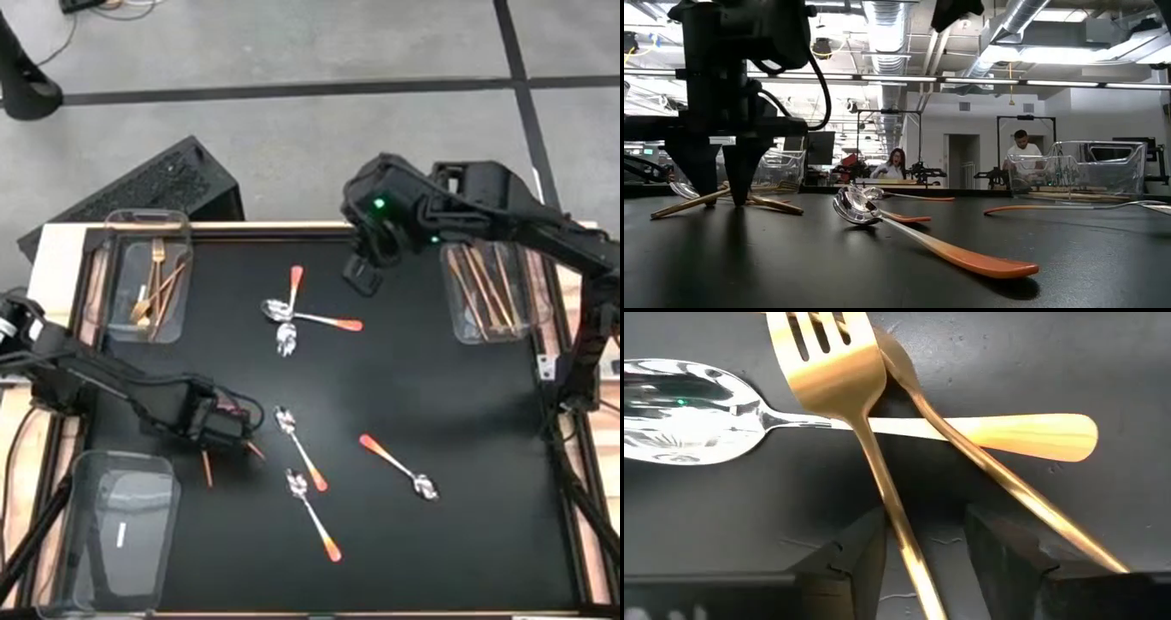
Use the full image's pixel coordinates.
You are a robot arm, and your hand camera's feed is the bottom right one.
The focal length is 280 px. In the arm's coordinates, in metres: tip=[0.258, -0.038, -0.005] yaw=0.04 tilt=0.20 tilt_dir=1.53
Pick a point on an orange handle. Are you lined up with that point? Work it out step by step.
Orange handle: pixel (1038, 437)
Where the gripper would land: (924, 513)
Offset right in the picture ≈ 0.043 m
Offset up in the picture ≈ 0.030 m
Picture right, in the arm's axes = (cos(yaw), sin(yaw)) = (cos(0.04), sin(0.04)) = (0.999, 0.040)
Picture up, in the arm's axes = (-sin(yaw), cos(yaw)) = (-0.040, 0.999)
Move = offset right × picture right + offset up × picture up = 0.043 × (0.999, 0.040) + 0.030 × (-0.040, 0.999) = (0.042, 0.032) m
Goal = tip + move = (0.258, -0.038) + (0.042, 0.032) = (0.300, -0.006) m
Length of the move = √(0.042² + 0.032²) = 0.053 m
Lined up (within 0.02 m)? 0.053 ≥ 0.02, so no
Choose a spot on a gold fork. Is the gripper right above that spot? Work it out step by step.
Gold fork: pixel (848, 393)
Where the gripper would land: (924, 513)
Offset right in the picture ≈ -0.027 m
Offset up in the picture ≈ 0.046 m
Picture right, in the arm's axes = (cos(yaw), sin(yaw)) = (cos(0.04), sin(0.04)) = (0.999, 0.040)
Picture up, in the arm's axes = (-sin(yaw), cos(yaw)) = (-0.040, 0.999)
Move = offset right × picture right + offset up × picture up = -0.027 × (0.999, 0.040) + 0.046 × (-0.040, 0.999) = (-0.029, 0.045) m
Goal = tip + move = (0.258, -0.038) + (-0.029, 0.045) = (0.229, 0.007) m
Length of the move = √((-0.029)² + 0.045²) = 0.054 m
Lined up (within 0.02 m)? 0.054 ≥ 0.02, so no
